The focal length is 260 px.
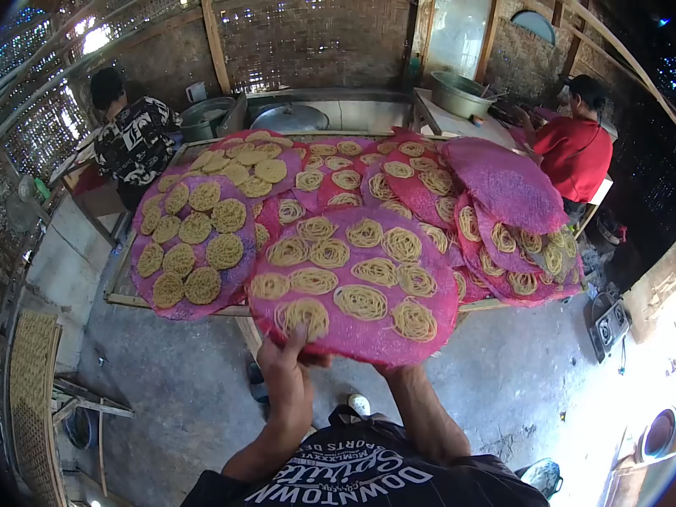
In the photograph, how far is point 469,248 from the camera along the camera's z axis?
495 mm

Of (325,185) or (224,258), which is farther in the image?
(325,185)

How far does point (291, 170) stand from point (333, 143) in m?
0.190

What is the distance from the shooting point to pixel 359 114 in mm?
1534

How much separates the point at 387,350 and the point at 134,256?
1.898ft

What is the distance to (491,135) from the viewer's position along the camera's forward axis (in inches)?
42.33

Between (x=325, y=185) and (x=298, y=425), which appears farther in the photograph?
(x=325, y=185)

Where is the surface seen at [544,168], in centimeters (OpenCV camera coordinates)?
(122.2, -49.5, 110.8)

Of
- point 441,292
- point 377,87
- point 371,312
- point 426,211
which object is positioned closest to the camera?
point 371,312

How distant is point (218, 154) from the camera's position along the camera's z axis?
24.16 inches

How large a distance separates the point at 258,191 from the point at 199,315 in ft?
0.947

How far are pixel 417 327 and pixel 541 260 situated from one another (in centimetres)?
37.7

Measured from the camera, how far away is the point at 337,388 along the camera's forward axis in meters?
1.222

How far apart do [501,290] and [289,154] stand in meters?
0.605

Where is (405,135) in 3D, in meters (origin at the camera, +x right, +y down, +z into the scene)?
(0.211, -0.366, 0.727)

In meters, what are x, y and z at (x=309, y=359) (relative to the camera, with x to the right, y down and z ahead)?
(-0.037, 0.140, 0.320)

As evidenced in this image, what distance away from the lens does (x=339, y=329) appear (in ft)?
1.066

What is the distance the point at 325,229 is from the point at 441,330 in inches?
11.32

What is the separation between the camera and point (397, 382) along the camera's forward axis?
34.9 cm

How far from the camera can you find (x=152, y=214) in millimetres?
508

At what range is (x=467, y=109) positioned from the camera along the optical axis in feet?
3.443

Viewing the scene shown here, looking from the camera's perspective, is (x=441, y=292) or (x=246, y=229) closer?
(x=441, y=292)

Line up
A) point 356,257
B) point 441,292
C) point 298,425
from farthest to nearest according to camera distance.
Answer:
point 356,257, point 441,292, point 298,425
